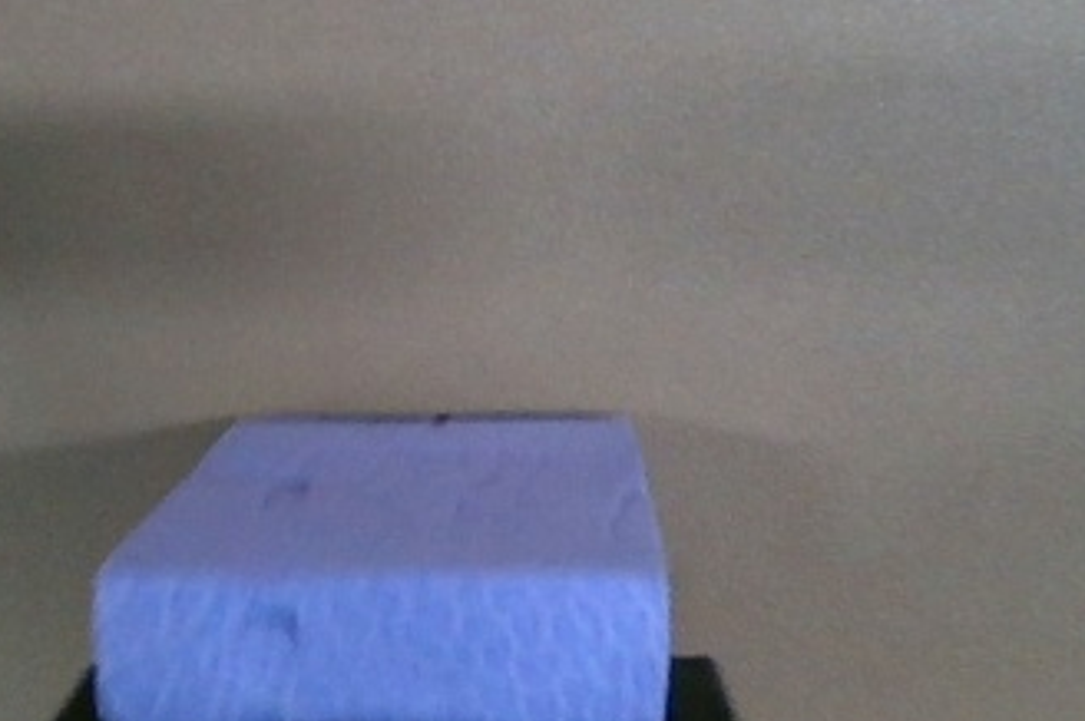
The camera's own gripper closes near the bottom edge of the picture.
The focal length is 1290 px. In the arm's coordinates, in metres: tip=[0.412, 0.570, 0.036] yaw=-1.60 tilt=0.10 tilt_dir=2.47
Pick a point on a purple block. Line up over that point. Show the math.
Purple block: at (388, 696)
Spot straight below the gripper: (406, 705)
Offset right in the picture ≈ 0.002 m
Offset up in the picture ≈ 0.022 m
Picture right, in the arm's axes = (cos(yaw), sin(yaw)) = (cos(-1.60), sin(-1.60)) = (-0.029, -1.000)
Picture up, in the arm's axes = (-sin(yaw), cos(yaw)) = (1.000, -0.029)
Move = offset right * picture right + offset up * picture up = 0.002 * (-0.029, -1.000) + 0.022 * (1.000, -0.029) = (0.022, -0.003) m
Target = tip + move = (0.412, 0.570) + (0.022, -0.003) = (0.434, 0.567) m
Length of the move = sqrt(0.022^2 + (-0.003)^2) = 0.022 m
Lined up already (within 0.02 m)? 0.022 >= 0.02, so no
